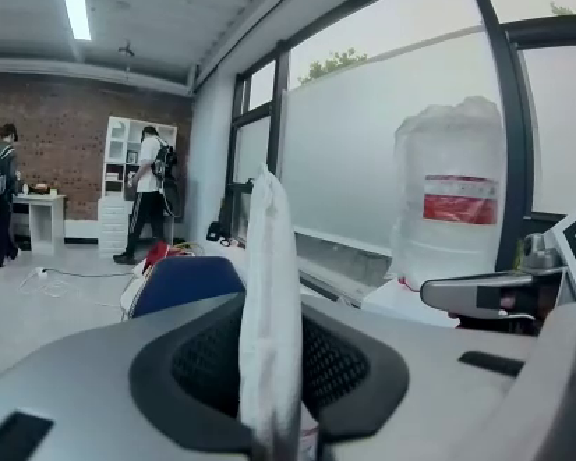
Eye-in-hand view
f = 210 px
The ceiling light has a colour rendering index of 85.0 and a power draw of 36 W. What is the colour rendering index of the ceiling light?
The ceiling light has a colour rendering index of 85.0.
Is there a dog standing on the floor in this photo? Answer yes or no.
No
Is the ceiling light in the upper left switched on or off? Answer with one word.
On
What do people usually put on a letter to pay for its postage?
A stamp
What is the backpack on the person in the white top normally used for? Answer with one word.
Carrying
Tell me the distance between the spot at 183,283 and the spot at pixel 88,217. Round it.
3.3 m.
